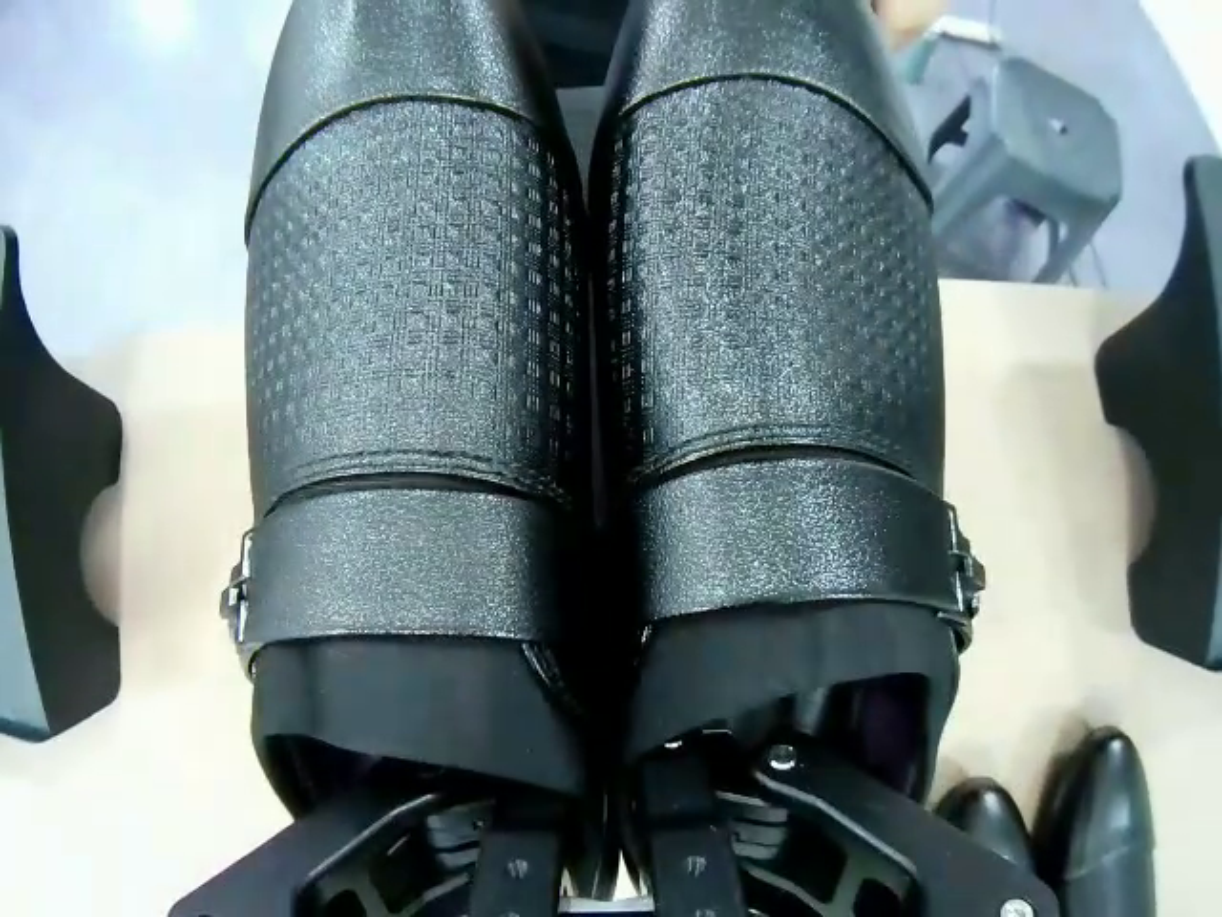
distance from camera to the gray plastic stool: 88.5 cm
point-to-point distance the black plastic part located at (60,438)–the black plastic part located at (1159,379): 55.5 cm
